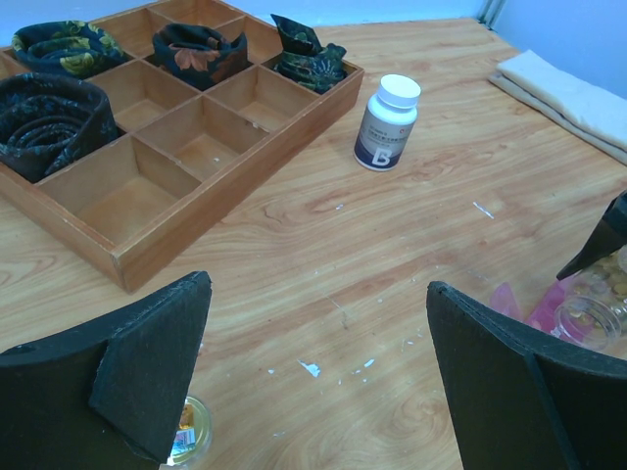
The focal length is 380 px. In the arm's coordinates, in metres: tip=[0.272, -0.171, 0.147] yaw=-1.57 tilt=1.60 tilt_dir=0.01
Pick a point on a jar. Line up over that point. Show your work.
Jar: pixel (591, 317)
Going straight down, the gripper lands at: (286, 401)
Offset right in the image ≈ 0.201 m
Offset up in the image ≈ 0.051 m
Image right, in the arm's axes = (cos(yaw), sin(yaw)) = (cos(-1.57), sin(-1.57)) = (0.001, -1.000)
Image up, in the arm's axes = (-sin(yaw), cos(yaw)) = (1.000, 0.001)
Move = offset right × image right + offset up × image up = 0.201 × (0.001, -1.000) + 0.051 × (1.000, 0.001) = (0.051, -0.201) m
Target = tip + move = (0.272, -0.171) + (0.051, -0.201) = (0.323, -0.372) m
Length of the move = √(0.051² + (-0.201)²) = 0.207 m
Lined up before moving (within 0.02 m)? 0.207 ≥ 0.02, so no
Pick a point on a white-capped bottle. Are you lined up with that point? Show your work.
White-capped bottle: pixel (390, 115)
Going straight down, the gripper lands at: (286, 401)
Offset right in the image ≈ 0.071 m
Offset up in the image ≈ 0.241 m
Image right, in the arm's axes = (cos(yaw), sin(yaw)) = (cos(-1.57), sin(-1.57)) = (0.001, -1.000)
Image up, in the arm's axes = (-sin(yaw), cos(yaw)) = (1.000, 0.001)
Move = offset right × image right + offset up × image up = 0.071 × (0.001, -1.000) + 0.241 × (1.000, 0.001) = (0.241, -0.071) m
Target = tip + move = (0.272, -0.171) + (0.241, -0.071) = (0.513, -0.242) m
Length of the move = √(0.241² + (-0.071)²) = 0.251 m
Lined up (within 0.02 m)? 0.251 ≥ 0.02, so no
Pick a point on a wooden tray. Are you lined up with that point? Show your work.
Wooden tray: pixel (194, 151)
Going straight down, the gripper lands at: (286, 401)
Offset right in the image ≈ -0.110 m
Offset up in the image ≈ 0.224 m
Image right, in the arm's axes = (cos(yaw), sin(yaw)) = (cos(-1.57), sin(-1.57)) = (0.001, -1.000)
Image up, in the arm's axes = (-sin(yaw), cos(yaw)) = (1.000, 0.001)
Move = offset right × image right + offset up × image up = -0.110 × (0.001, -1.000) + 0.224 × (1.000, 0.001) = (0.224, 0.110) m
Target = tip + move = (0.272, -0.171) + (0.224, 0.110) = (0.496, -0.061) m
Length of the move = √(0.224² + 0.110²) = 0.250 m
Lined up (within 0.02 m)? 0.250 ≥ 0.02, so no
